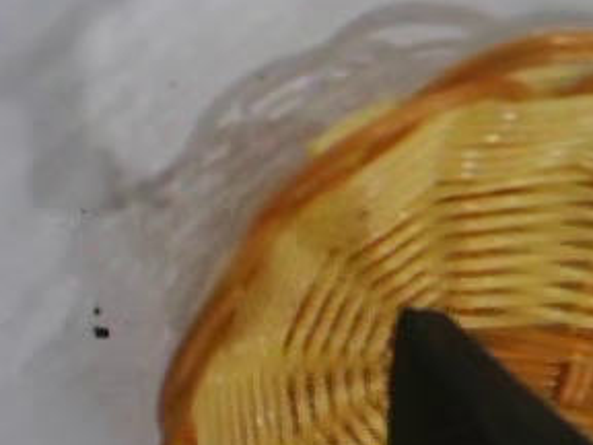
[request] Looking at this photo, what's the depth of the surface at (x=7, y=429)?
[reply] About 17.9 cm
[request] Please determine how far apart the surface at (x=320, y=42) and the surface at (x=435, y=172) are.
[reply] About 3.0 cm
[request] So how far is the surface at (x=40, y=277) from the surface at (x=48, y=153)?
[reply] About 2.1 cm
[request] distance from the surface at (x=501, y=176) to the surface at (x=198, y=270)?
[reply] About 5.2 cm
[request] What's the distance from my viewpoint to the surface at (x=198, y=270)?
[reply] About 18.0 cm
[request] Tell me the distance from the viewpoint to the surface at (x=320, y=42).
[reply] About 17.5 cm
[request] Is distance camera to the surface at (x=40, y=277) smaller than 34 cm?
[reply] Yep
